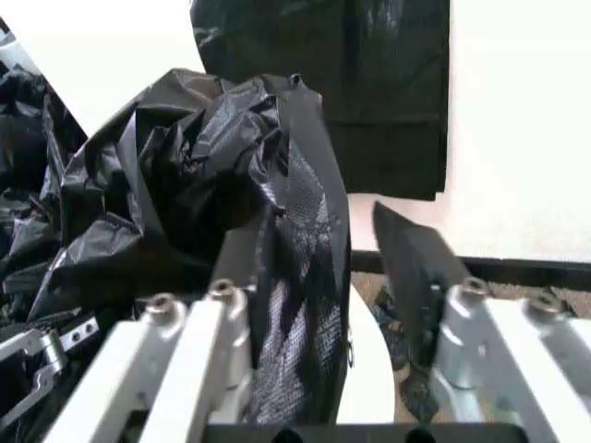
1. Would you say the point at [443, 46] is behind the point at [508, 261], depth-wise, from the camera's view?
no
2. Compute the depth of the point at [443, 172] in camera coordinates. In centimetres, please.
In this image, the depth of the point at [443, 172] is roughly 41.1 cm.
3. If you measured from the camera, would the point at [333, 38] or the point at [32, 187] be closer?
In the comparison between the point at [333, 38] and the point at [32, 187], the closer to the camera is the point at [333, 38].
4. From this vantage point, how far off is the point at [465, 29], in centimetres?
From the viewpoint of this photo, the point at [465, 29] is 33.3 cm away.
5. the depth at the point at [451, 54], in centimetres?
From where the picture was taken, the point at [451, 54] is about 35.4 cm away.
